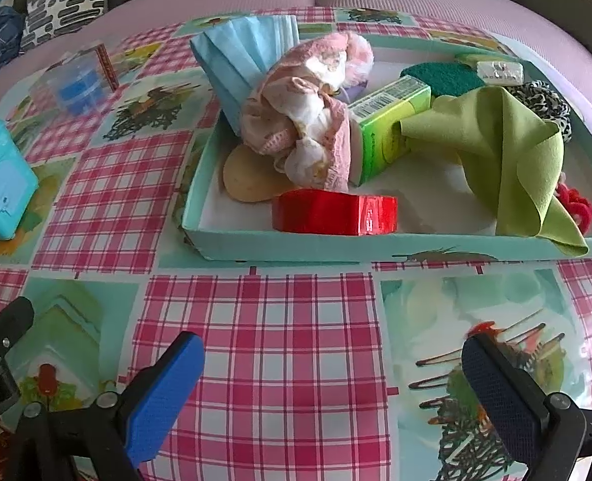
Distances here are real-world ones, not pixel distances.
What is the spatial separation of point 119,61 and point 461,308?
1.518ft

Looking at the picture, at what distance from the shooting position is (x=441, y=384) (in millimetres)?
116

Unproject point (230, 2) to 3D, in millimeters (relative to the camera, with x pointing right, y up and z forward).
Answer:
(-142, 460, 466)

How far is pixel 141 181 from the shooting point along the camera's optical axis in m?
0.21

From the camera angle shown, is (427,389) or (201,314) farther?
(201,314)

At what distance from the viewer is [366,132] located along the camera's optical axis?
14.4 cm

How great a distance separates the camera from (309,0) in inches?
20.32

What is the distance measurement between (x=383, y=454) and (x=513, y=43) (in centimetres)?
57.5

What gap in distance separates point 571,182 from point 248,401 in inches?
10.39

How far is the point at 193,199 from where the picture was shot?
0.15 m

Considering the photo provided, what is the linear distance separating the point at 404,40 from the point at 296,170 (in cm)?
21.7

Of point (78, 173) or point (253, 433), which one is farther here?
point (78, 173)

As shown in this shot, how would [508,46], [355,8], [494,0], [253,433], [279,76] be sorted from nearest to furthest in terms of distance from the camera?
1. [253,433]
2. [279,76]
3. [508,46]
4. [355,8]
5. [494,0]

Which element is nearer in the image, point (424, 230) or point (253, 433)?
point (253, 433)

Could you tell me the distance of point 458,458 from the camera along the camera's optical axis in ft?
0.32

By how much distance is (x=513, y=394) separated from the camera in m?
0.06

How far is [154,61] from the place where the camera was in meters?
0.33

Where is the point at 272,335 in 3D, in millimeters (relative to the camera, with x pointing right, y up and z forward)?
(-11, -43, 138)

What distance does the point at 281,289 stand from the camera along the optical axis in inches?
6.01

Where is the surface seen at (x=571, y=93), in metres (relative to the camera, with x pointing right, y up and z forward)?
(0.347, 0.195, 0.247)

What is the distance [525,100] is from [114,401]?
318 mm

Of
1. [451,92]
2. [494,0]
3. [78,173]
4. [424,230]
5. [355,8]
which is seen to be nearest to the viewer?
[424,230]

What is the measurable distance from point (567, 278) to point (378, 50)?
0.26 m
